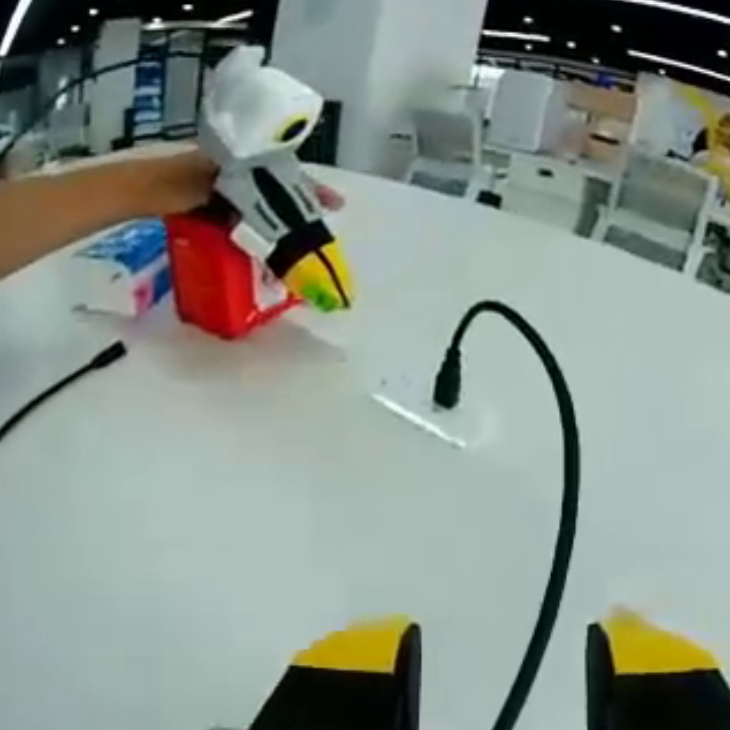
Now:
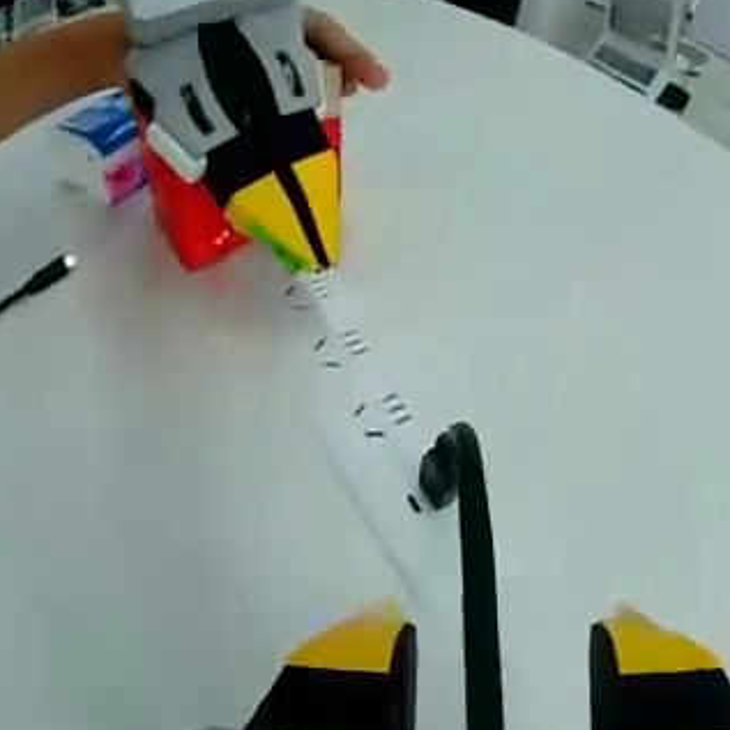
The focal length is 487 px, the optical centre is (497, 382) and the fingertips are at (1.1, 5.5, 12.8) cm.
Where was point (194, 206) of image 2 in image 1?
[234, 291]
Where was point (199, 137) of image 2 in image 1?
[271, 230]
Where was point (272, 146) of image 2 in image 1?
[308, 238]
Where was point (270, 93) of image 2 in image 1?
[297, 209]
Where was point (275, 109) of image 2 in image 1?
[303, 218]
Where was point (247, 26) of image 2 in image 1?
[274, 170]
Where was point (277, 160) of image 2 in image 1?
[313, 245]
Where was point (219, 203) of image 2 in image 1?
[278, 274]
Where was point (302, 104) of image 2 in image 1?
[315, 216]
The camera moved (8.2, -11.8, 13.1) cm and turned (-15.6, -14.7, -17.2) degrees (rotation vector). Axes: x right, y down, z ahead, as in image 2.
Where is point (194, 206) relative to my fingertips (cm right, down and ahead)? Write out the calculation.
In image 1: (234, 291)
Lens distortion: too large to triangulate
Depth ≈ 20.1 cm
Right of the camera ≈ -15.4 cm
Down from the camera ≈ -9.0 cm
From the fingertips = (right, down, depth) - fingertips = (-15.4, -9.0, 20.1) - (1.1, 5.5, 12.8) = (-16.5, -14.5, 7.3) cm
Between the fingers? no
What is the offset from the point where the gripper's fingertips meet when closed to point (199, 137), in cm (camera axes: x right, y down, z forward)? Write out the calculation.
In image 1: (271, 230)
Lens distortion: too large to triangulate
Depth ≈ 14.3 cm
Right of the camera ≈ -11.4 cm
Down from the camera ≈ -9.4 cm
From the fingertips = (right, down, depth) - fingertips = (-11.4, -9.4, 14.3) - (1.1, 5.5, 12.8) = (-12.5, -14.9, 1.5) cm
Between the fingers? no
